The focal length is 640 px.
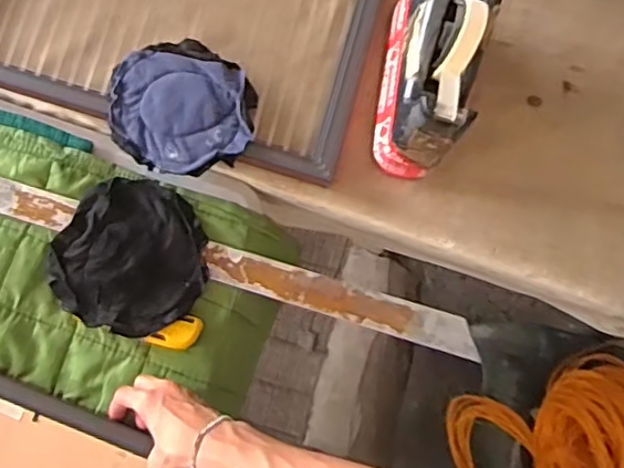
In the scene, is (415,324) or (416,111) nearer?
(416,111)

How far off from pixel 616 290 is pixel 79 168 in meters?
0.56

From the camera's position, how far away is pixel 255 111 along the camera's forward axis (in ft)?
2.25

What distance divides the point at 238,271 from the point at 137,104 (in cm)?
20.5

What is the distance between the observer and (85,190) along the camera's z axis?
650mm

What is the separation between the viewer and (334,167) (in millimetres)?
692

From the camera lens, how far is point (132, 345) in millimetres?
646

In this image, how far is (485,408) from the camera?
1.05 meters

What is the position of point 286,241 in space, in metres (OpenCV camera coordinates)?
(-0.032, 0.007, 0.718)

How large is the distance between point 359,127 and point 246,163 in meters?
0.13

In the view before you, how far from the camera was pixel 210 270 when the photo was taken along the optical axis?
2.200 ft

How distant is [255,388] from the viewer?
140.7cm

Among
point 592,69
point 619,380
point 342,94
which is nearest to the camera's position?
point 342,94

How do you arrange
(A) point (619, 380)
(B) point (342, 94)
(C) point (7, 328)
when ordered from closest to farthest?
(C) point (7, 328) < (B) point (342, 94) < (A) point (619, 380)

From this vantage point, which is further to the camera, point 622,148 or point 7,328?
point 622,148

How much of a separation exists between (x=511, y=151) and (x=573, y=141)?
6.6 centimetres

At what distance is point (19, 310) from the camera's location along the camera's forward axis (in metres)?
0.62

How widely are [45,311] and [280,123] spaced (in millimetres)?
350

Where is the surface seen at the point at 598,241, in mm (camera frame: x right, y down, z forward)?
(279, 3, 748)

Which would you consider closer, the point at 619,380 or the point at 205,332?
the point at 205,332

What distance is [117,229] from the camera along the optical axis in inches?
25.11

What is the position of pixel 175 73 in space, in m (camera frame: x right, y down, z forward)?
(-0.147, -0.173, 0.669)

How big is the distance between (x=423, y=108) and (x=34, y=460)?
0.50 metres
